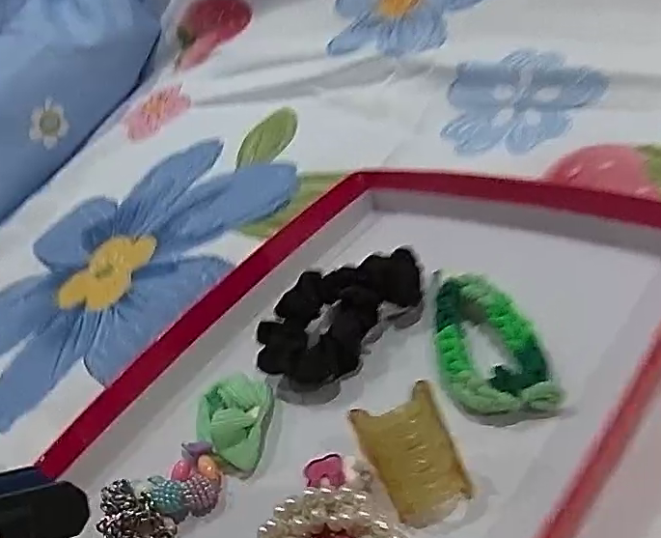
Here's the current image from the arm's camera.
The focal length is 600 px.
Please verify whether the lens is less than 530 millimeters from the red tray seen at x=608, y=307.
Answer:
Yes.
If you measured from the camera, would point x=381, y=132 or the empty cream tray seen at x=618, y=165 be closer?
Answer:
I don't see the empty cream tray anywhere in the frame.
